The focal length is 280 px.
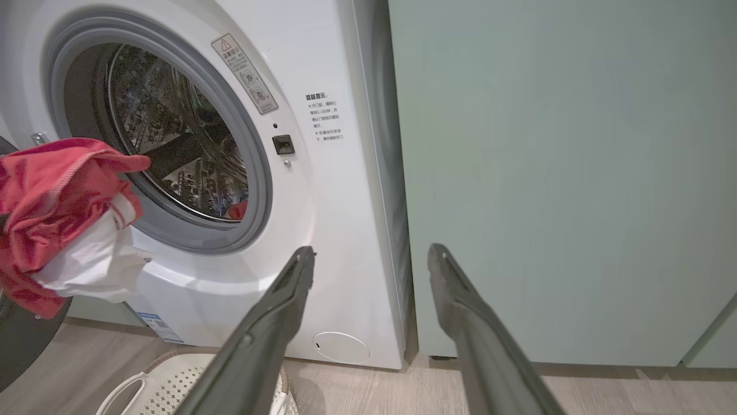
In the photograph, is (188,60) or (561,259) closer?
(188,60)

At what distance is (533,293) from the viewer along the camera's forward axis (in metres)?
0.372

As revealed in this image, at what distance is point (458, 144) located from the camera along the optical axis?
0.280 meters

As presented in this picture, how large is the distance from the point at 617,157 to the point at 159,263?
685mm

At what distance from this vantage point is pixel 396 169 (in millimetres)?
334

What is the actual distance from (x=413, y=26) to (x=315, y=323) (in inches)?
18.15

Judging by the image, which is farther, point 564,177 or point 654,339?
point 654,339

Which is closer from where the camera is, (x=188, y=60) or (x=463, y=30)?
(x=463, y=30)

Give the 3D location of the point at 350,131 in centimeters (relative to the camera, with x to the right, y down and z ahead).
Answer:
(-1.7, -7.7, 28.4)

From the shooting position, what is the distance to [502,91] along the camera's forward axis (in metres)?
0.247

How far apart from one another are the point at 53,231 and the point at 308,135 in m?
0.250

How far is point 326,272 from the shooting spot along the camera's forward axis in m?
0.411

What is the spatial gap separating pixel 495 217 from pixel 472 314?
27.1 cm

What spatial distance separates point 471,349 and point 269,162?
32.6 centimetres

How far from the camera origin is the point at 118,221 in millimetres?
293

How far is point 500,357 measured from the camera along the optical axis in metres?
0.063

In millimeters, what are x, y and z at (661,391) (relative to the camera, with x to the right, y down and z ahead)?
(516, 319, 457)

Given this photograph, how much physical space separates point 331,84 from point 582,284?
383 mm

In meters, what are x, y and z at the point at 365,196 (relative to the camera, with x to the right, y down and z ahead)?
(-0.002, -0.013, 0.325)

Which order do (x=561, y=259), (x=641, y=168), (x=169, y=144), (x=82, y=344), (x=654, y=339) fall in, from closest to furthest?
(x=641, y=168)
(x=561, y=259)
(x=654, y=339)
(x=169, y=144)
(x=82, y=344)

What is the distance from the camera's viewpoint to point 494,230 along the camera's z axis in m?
0.327

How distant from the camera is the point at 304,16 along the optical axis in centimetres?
23.4

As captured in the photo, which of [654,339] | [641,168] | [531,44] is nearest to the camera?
[531,44]
